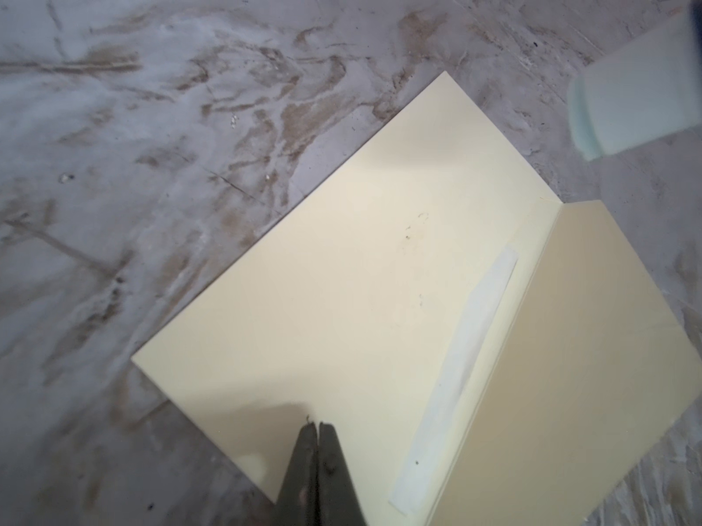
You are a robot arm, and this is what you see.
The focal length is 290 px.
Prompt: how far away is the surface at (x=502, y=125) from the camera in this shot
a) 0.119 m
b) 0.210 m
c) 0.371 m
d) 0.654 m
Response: b)

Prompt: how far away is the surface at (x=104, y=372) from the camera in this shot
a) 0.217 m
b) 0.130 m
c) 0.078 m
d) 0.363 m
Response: c)

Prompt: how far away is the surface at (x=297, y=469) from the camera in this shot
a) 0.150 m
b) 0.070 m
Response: b)

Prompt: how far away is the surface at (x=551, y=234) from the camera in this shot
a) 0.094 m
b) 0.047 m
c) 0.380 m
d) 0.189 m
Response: d)

